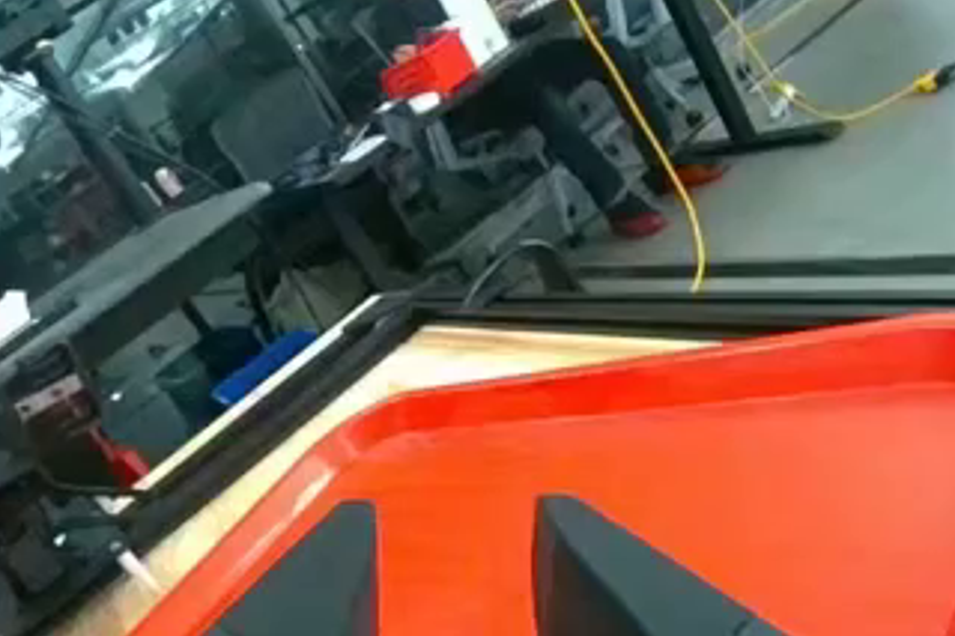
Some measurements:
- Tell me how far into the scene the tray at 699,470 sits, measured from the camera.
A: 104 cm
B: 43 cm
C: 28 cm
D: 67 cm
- B
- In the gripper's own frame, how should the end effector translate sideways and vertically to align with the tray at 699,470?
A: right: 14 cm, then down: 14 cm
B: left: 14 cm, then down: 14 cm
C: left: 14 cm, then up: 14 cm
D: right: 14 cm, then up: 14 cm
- A
